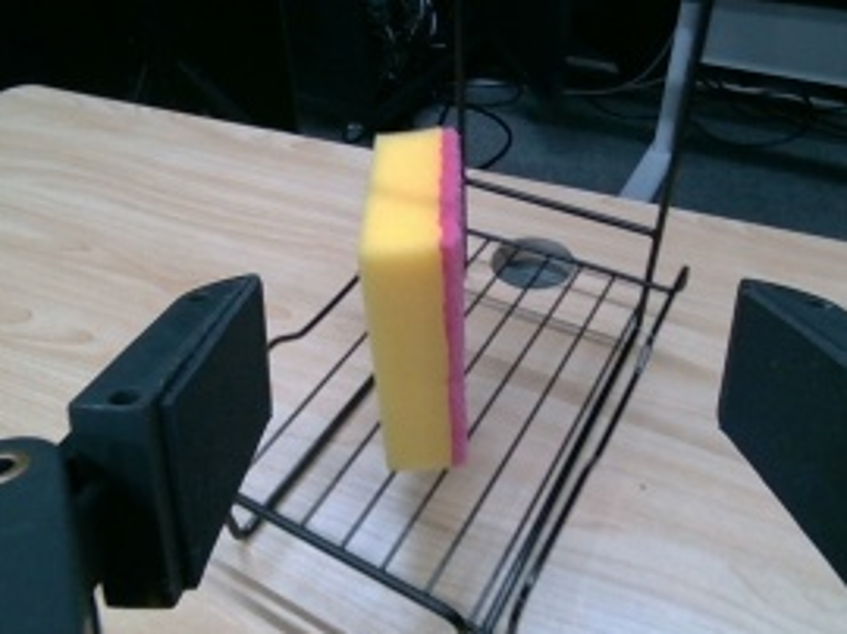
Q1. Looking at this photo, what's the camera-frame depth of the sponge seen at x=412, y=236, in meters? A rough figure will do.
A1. 0.20

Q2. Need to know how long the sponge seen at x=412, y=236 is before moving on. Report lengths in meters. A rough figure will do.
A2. 0.12

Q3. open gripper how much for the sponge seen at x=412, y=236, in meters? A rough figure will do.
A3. 0.03

